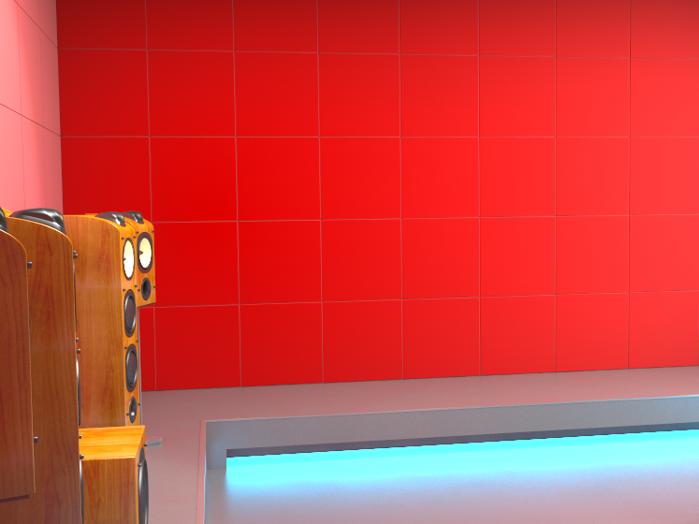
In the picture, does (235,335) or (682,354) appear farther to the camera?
(682,354)

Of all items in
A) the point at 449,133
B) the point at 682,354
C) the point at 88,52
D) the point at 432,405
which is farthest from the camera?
the point at 682,354

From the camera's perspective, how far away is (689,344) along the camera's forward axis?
547 centimetres

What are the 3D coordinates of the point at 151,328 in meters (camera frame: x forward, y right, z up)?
(4.89, -1.17, -0.39)

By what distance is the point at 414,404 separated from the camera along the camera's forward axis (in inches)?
176

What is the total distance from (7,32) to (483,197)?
9.46ft

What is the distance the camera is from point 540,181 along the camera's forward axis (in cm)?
524

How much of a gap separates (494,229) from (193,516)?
9.75ft

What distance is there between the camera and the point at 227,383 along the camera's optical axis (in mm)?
4984

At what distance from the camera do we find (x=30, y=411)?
3.80ft

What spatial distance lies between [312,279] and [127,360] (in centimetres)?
205

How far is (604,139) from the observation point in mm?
5297

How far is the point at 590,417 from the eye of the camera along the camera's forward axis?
4.52 metres

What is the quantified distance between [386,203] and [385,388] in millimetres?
1122

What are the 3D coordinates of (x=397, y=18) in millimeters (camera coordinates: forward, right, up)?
(5034, 289, 1478)

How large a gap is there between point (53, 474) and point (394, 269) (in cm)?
360

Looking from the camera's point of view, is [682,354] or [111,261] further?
[682,354]

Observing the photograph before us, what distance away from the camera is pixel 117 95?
4786mm

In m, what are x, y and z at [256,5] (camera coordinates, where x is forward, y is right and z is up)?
(4.89, -0.55, 1.51)

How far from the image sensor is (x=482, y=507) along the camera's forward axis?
3.61 metres

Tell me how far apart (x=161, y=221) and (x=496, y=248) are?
2062mm

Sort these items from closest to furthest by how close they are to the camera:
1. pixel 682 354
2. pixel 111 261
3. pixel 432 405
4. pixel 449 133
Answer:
pixel 111 261 < pixel 432 405 < pixel 449 133 < pixel 682 354

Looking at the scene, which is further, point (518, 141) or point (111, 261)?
point (518, 141)
